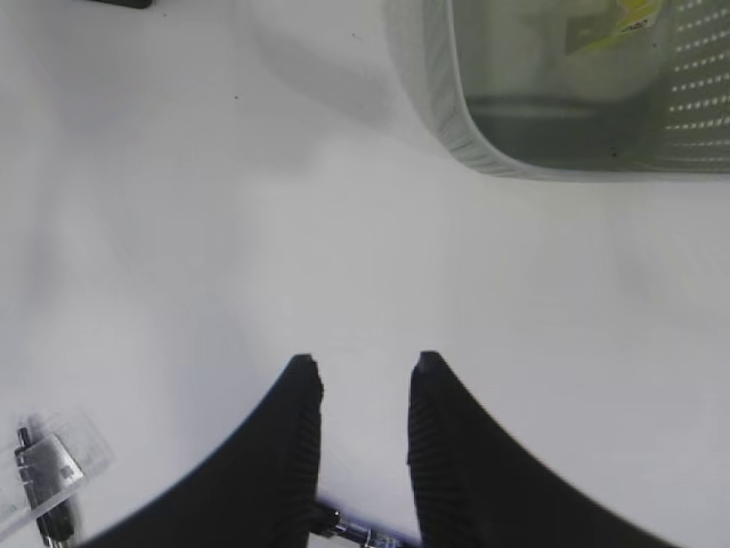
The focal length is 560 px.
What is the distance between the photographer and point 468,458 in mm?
78

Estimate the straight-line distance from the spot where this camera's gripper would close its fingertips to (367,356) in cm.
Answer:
17.5

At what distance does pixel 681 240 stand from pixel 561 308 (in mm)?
76

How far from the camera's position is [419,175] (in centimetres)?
29.5

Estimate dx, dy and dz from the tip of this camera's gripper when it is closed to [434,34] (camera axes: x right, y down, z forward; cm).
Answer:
(2.9, -11.7, 11.5)

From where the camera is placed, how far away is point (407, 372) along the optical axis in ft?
0.971

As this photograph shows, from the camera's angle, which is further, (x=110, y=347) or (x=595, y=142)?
(x=595, y=142)

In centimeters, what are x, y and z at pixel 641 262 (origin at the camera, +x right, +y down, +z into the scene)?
(14.9, 0.5, 30.6)

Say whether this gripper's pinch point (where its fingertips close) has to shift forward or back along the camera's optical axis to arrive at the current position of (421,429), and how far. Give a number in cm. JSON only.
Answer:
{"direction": "back", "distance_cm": 1.9}

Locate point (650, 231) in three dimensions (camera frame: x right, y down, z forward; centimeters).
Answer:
(15.4, -1.1, 30.6)

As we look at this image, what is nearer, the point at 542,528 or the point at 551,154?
the point at 542,528

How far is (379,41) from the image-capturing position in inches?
11.53

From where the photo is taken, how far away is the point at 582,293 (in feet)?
0.997

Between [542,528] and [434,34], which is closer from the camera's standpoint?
[542,528]

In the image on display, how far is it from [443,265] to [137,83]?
18.1cm

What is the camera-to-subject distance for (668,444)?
0.309 meters

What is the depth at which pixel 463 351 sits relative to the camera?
0.298 m

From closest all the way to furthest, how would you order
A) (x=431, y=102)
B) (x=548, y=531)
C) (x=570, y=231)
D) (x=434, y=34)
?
(x=548, y=531)
(x=434, y=34)
(x=431, y=102)
(x=570, y=231)

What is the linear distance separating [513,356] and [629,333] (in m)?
0.065

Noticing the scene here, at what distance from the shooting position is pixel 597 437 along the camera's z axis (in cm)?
30.6

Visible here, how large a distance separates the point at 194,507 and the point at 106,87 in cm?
26.6

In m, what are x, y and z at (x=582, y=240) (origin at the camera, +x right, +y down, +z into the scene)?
(0.116, -0.006, 0.303)

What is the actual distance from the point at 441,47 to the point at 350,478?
0.216 metres

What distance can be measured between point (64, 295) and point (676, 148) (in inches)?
12.59

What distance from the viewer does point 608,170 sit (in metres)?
0.307

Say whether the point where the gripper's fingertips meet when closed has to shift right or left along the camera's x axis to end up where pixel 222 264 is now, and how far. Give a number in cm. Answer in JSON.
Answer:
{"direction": "left", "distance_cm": 7.3}

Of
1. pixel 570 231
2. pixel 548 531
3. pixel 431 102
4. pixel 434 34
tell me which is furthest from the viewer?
pixel 570 231
